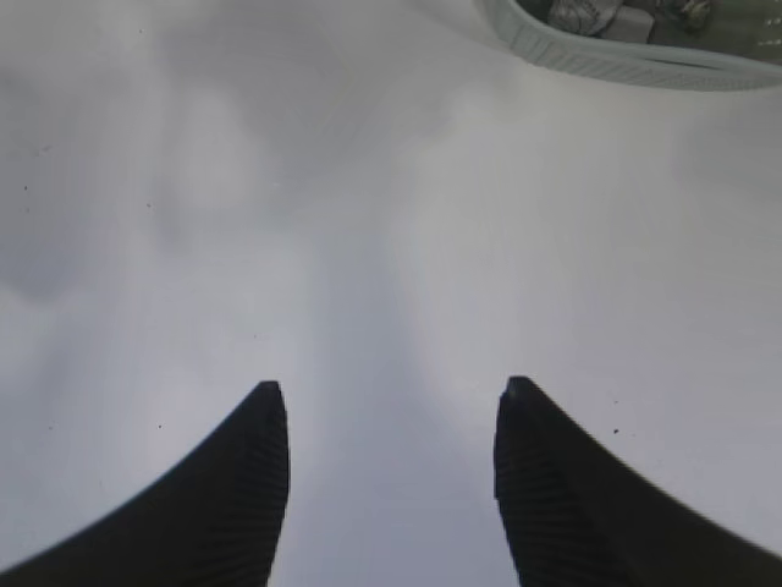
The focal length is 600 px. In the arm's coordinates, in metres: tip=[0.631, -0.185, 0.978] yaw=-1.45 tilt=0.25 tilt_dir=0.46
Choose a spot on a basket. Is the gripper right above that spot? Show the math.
Basket: at (655, 66)
Spot straight below the gripper: (412, 251)
Error right in the image ≈ 0.088 m
Error up in the image ≈ 0.078 m
Image right, in the arm's axes = (cos(yaw), sin(yaw)) = (cos(-1.45), sin(-1.45)) = (0.121, -0.993)
Image up, in the arm's axes = (-sin(yaw), cos(yaw)) = (0.993, 0.121)
Move = error right * image right + error up * image up = 0.088 * (0.121, -0.993) + 0.078 * (0.993, 0.121) = (0.088, -0.078) m
Goal = tip + move = (0.631, -0.185) + (0.088, -0.078) = (0.719, -0.263) m
Distance to move = sqrt(0.088^2 + (-0.078)^2) = 0.118 m
Lined up (within 0.02 m)? 0.118 >= 0.02, so no
